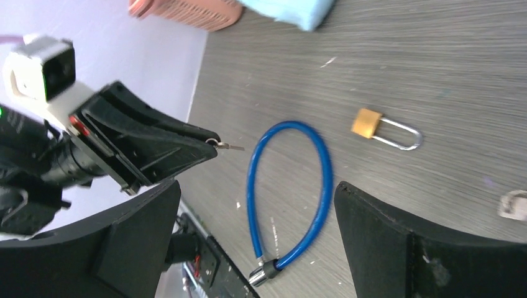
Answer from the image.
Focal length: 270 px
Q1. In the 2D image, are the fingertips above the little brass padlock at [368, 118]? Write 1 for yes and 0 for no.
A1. 0

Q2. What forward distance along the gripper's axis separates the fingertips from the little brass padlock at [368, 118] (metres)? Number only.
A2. 0.138

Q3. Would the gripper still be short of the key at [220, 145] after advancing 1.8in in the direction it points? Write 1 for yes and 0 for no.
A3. 1

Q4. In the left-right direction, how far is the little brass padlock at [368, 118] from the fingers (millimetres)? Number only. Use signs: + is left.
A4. -124

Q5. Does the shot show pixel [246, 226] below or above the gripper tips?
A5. below

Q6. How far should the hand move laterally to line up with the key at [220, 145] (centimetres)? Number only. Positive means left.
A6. 3.7

